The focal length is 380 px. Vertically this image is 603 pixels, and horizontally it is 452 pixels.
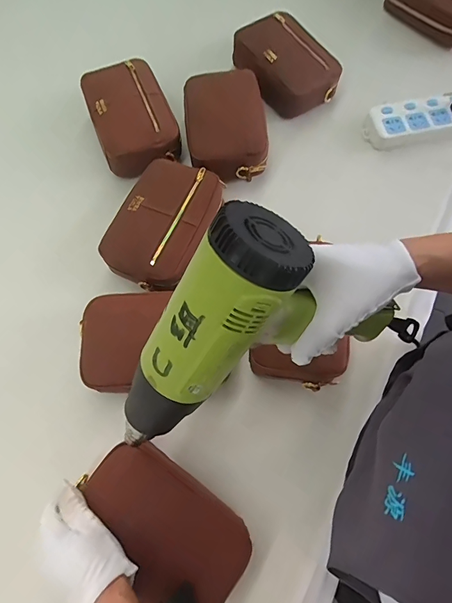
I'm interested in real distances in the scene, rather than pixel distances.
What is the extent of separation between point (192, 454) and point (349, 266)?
32.5 centimetres

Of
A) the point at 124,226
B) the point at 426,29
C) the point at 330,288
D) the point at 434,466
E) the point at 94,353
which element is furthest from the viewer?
the point at 426,29

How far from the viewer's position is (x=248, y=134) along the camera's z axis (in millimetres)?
567

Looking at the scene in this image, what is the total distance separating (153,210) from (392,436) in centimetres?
41.2

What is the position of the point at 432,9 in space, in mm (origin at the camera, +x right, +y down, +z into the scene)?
(357, -505, 659)

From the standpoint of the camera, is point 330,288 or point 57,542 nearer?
point 330,288

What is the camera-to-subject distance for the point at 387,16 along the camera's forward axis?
2.372 ft

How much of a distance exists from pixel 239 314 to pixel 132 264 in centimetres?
31.6

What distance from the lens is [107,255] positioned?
0.530 meters

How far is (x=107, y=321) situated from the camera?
492 millimetres

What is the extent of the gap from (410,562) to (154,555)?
0.281 metres

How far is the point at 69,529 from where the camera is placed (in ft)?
1.258

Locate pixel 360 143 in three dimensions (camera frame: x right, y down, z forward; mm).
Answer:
(231, -271, 653)

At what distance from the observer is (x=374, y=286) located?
0.927 ft

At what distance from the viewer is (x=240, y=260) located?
22.2 cm

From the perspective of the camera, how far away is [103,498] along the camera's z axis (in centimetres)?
40.2

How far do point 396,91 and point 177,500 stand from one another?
0.942 metres

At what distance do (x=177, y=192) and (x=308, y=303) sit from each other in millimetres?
319

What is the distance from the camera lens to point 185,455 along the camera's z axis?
1.582 feet

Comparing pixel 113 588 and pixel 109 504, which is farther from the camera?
pixel 109 504

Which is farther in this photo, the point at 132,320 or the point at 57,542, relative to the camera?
the point at 132,320

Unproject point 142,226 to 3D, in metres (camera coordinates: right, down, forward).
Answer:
(-0.116, -0.104, 0.528)

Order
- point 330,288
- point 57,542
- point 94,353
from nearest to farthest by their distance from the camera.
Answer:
point 330,288 < point 57,542 < point 94,353
